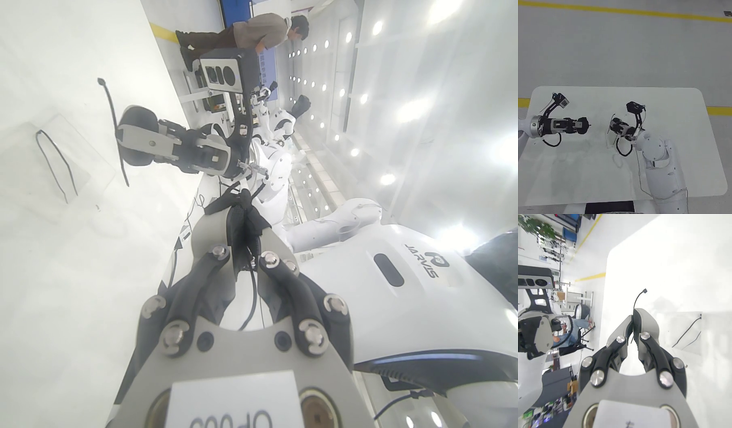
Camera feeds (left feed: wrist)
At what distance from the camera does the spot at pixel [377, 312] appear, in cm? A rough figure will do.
32 centimeters
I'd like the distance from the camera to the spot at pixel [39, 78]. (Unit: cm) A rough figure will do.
24 centimeters
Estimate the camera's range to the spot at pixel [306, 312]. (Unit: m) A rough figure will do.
0.07 meters
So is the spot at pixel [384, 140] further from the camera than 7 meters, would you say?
no
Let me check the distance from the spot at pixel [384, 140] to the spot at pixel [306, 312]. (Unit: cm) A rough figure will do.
555 centimeters
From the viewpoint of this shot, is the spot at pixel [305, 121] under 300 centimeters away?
no
